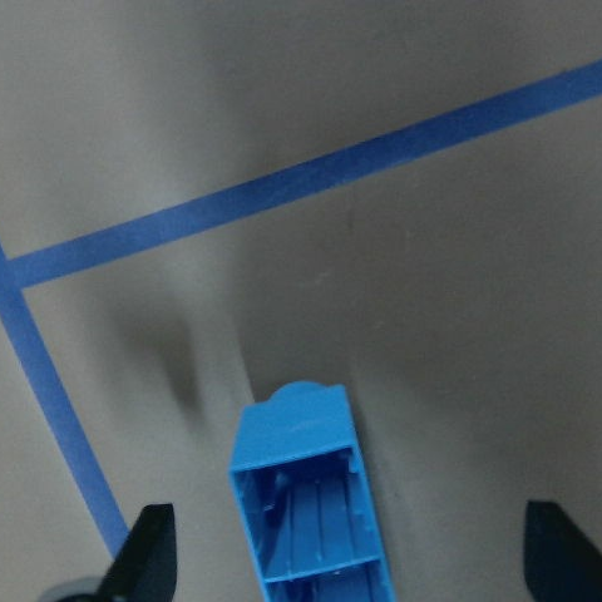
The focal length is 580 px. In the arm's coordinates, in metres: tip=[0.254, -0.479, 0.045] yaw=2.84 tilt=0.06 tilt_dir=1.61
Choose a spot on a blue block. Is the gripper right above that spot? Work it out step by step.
Blue block: pixel (297, 473)
Going straight down, the gripper lands at: (353, 511)
Gap right in the image ~ -0.015 m
Gap up in the image ~ 0.004 m
Image right, in the arm's axes = (cos(yaw), sin(yaw)) = (cos(2.84), sin(2.84)) = (-0.955, 0.297)
Image up, in the arm's axes = (-sin(yaw), cos(yaw)) = (-0.297, -0.955)
Move = gap right * image right + gap up * image up = -0.015 * (-0.955, 0.297) + 0.004 * (-0.297, -0.955) = (0.013, -0.008) m
Target = tip + move = (0.254, -0.479) + (0.013, -0.008) = (0.267, -0.487) m
Distance to move = sqrt(0.013**2 + (-0.008)**2) = 0.015 m
Lined up (within 0.02 m)? 0.015 < 0.02, so yes
